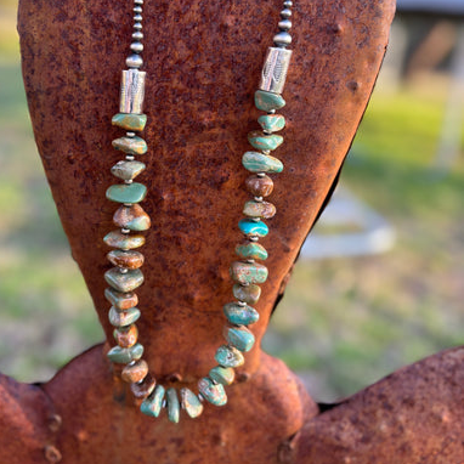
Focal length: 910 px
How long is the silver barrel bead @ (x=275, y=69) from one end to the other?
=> 17 mm
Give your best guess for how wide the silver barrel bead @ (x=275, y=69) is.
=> 9 mm
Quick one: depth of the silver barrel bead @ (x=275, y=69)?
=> 337 mm
